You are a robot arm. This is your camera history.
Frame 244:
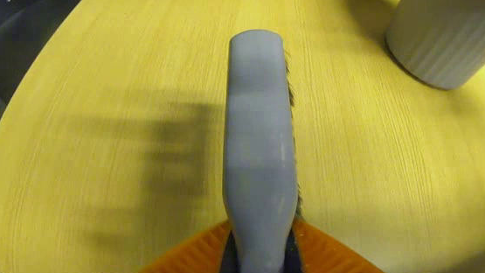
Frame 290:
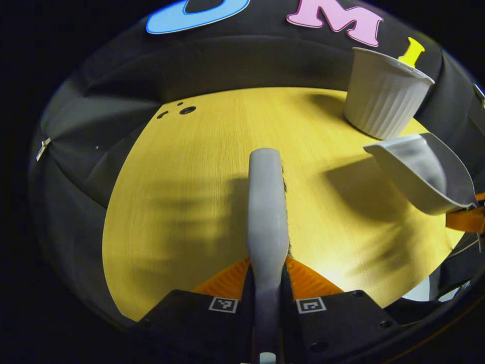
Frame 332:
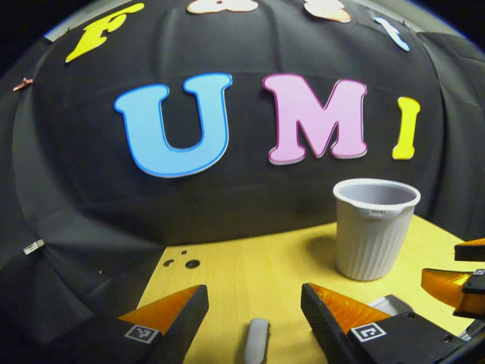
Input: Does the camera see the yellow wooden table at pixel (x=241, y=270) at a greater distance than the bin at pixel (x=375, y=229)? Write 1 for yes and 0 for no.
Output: 1
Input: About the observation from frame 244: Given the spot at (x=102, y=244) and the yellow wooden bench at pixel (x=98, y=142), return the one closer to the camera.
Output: The spot at (x=102, y=244) is in front.
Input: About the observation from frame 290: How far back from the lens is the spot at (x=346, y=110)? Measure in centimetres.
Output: I'd say 33.4cm.
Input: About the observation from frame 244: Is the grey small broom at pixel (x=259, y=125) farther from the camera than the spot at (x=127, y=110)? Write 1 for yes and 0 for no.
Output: 0
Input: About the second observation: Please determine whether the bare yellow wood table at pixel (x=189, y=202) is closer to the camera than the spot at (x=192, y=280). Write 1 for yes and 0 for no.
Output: 0
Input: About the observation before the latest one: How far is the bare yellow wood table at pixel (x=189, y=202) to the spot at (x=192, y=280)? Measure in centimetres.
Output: The distance is about 13.1cm.
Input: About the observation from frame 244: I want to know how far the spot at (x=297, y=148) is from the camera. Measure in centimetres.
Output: About 31.9cm.
